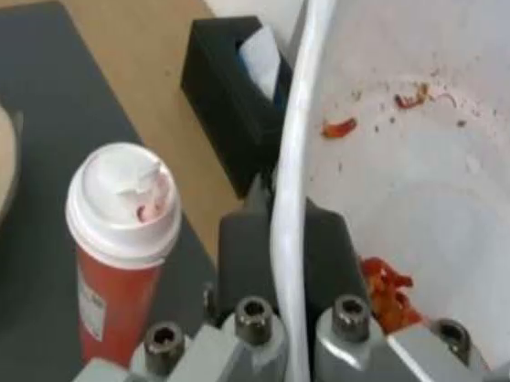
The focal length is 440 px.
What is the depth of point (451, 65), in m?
0.19
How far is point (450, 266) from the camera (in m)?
0.19
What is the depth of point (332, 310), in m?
0.10
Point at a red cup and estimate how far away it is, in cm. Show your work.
Pixel: (122, 206)
Edge pixels: (76, 259), (171, 249)
Span in pixels = √((171 - 76)² + (259 - 249)²) = 96 px
Real span ≈ 7.5 cm
Distance = focal length · real span / span in pixels = 440 · 7.5 / 96 = 34.4 cm
